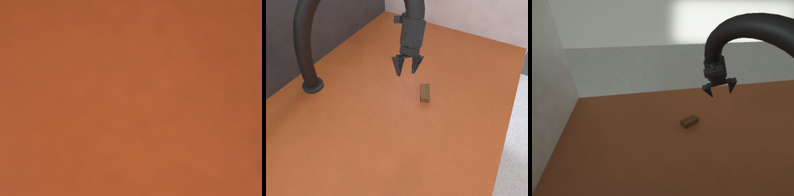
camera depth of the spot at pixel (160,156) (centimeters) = 34
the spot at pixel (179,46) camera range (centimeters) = 31
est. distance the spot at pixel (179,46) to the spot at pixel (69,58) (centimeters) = 11
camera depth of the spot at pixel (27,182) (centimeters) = 41
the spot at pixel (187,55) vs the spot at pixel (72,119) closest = spot at pixel (187,55)
